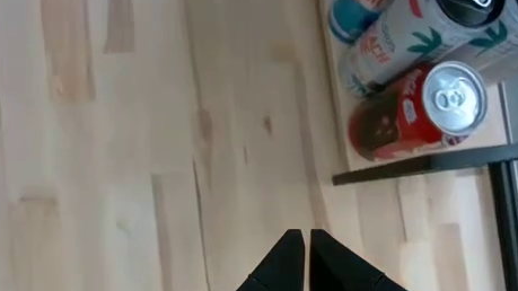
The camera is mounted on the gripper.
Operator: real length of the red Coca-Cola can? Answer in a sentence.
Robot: The longest side of the red Coca-Cola can is approximately 12.5 centimetres.
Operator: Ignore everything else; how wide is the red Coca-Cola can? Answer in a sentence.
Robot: A gripper closing on the red Coca-Cola can needs an opening of about 5.7 centimetres.
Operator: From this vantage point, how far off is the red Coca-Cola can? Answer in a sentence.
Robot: From where the picture was taken, the red Coca-Cola can is about 25.5 centimetres away.
